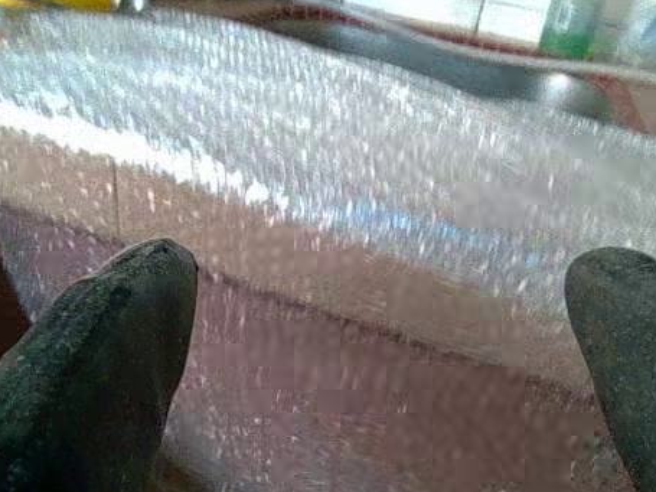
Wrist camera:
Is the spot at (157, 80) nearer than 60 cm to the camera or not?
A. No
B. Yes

B. Yes

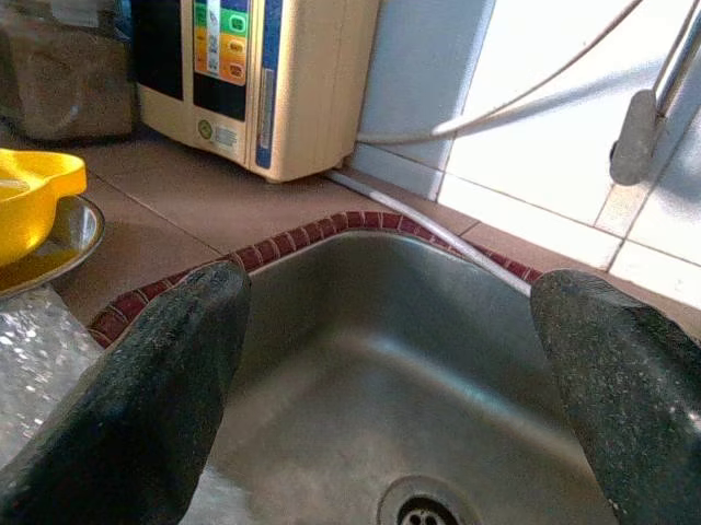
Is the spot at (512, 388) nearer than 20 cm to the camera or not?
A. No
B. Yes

A. No

